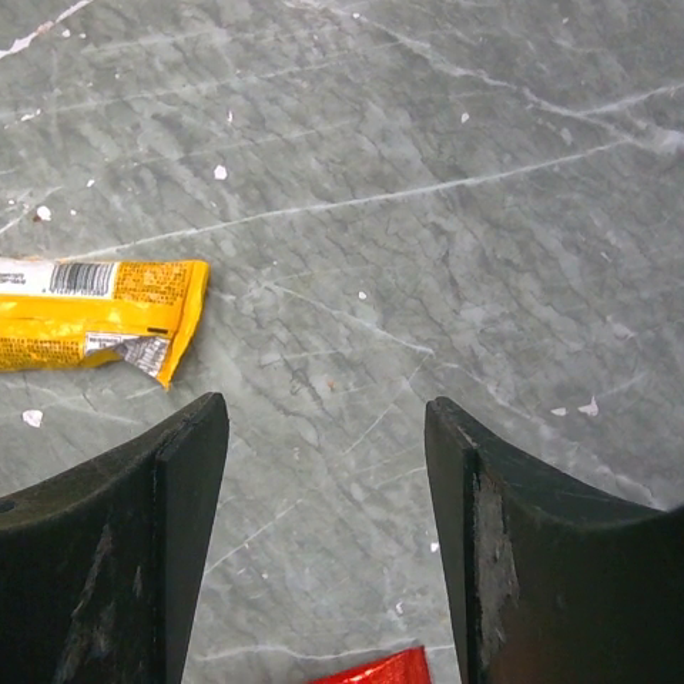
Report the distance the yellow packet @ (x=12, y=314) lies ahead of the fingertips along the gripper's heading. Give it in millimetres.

97 millimetres

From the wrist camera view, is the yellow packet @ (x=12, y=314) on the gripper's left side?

Yep

